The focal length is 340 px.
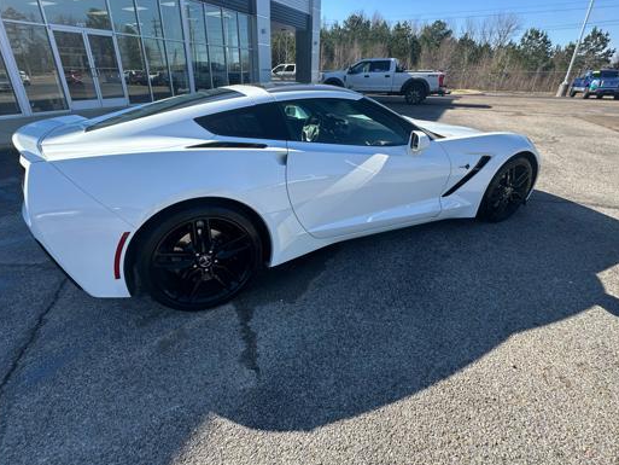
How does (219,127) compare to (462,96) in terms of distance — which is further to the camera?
(462,96)

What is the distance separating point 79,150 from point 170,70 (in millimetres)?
12585

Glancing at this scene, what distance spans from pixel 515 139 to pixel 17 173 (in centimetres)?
684

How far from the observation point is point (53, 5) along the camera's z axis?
339 inches

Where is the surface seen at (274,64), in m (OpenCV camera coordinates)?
(-4.75, -22.48, 44.54)

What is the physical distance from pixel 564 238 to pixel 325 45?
5823 cm

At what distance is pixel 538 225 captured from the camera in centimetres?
379

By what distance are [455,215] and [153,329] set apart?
278cm

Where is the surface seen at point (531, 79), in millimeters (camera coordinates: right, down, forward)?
(22049, -15356, 34391)

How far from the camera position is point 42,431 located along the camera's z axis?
1.60 m

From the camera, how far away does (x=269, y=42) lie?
17.4 m

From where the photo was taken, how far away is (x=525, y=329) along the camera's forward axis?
91.6 inches

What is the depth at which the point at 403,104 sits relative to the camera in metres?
16.2

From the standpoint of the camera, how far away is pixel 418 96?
15.8 meters

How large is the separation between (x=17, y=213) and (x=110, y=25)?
30.5ft

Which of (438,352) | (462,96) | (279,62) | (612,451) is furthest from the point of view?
(279,62)

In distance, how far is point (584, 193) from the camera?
15.7 feet

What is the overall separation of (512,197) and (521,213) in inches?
17.6

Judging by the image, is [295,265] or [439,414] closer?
[439,414]

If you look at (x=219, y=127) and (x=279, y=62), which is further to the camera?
(x=279, y=62)

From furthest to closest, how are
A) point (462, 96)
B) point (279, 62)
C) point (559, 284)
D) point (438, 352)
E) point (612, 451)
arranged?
point (279, 62) > point (462, 96) > point (559, 284) > point (438, 352) > point (612, 451)

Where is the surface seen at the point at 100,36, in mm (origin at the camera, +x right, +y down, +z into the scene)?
(-6422, -6009, 9955)

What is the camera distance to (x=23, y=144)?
2.14 metres
